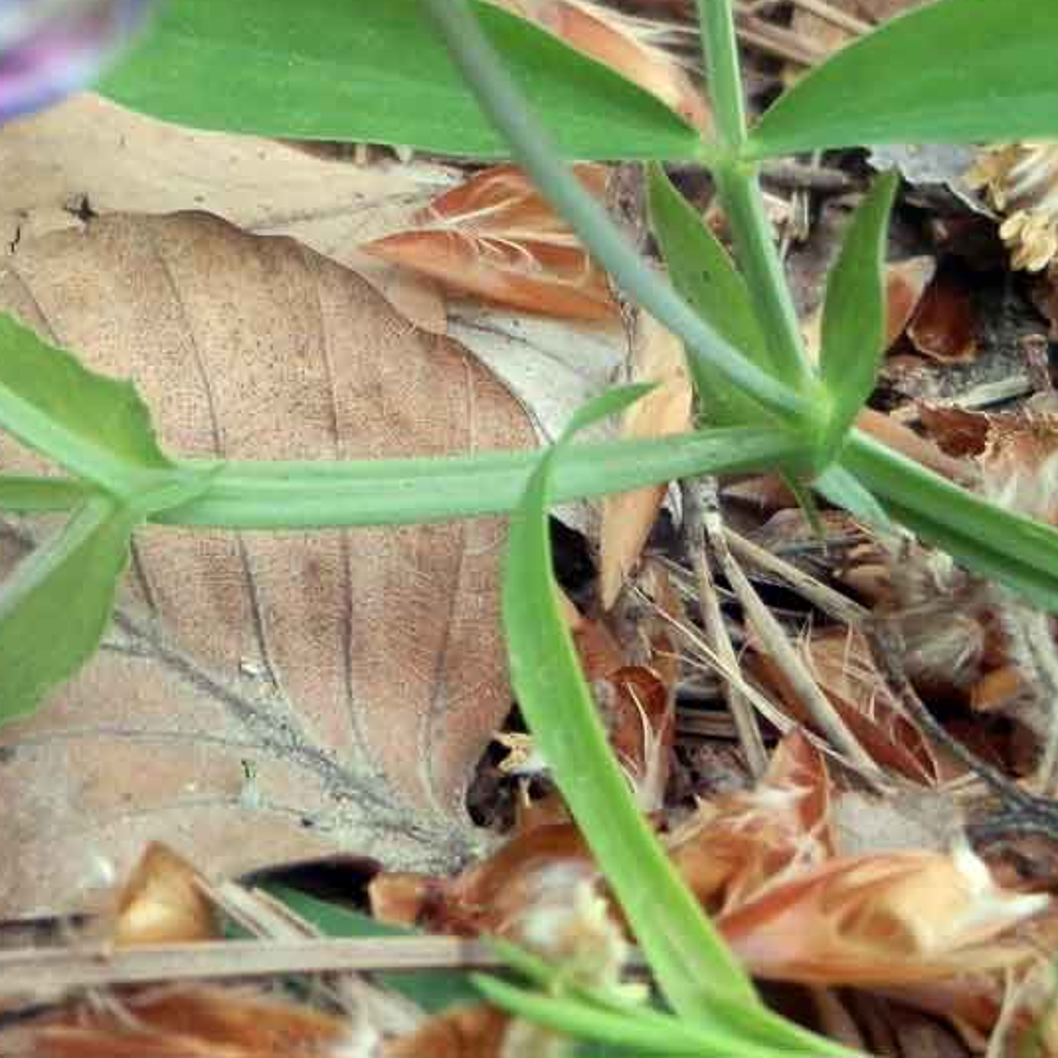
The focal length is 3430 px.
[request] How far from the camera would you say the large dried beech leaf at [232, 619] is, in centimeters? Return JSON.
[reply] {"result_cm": 21.8}
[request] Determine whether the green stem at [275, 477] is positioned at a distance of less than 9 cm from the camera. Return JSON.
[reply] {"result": false}
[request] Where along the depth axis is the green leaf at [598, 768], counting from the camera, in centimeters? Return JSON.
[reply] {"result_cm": 19.1}
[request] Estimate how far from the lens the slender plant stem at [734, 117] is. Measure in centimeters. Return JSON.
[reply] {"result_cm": 21.5}
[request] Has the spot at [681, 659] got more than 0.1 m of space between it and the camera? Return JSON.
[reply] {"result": true}
